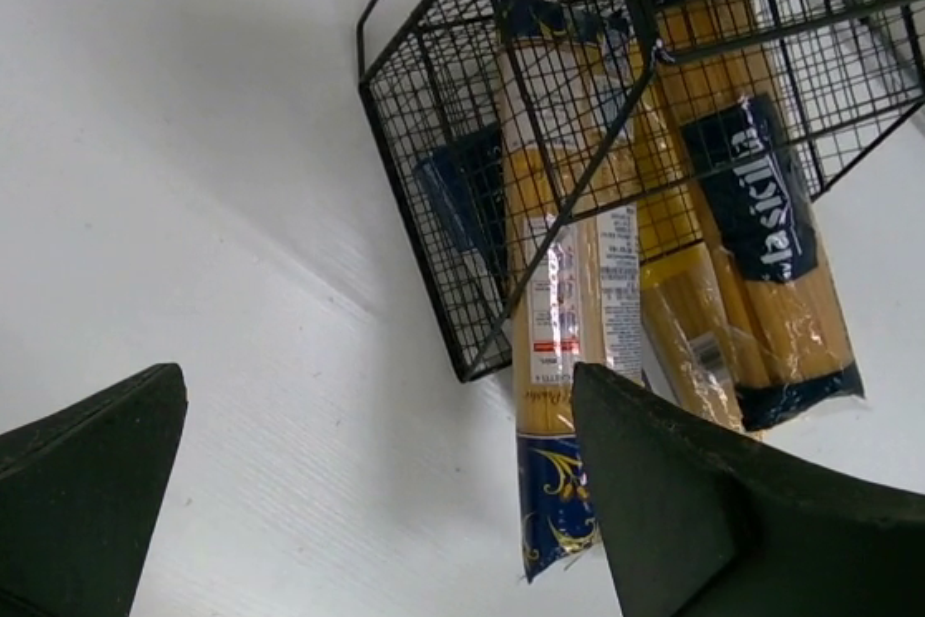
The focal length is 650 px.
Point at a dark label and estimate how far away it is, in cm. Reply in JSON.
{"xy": [756, 198], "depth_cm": 34.7}
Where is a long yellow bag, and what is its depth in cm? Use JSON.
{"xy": [577, 312], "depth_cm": 31.1}
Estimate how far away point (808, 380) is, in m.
0.37
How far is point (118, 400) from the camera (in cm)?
11.8
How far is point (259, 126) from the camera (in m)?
0.38
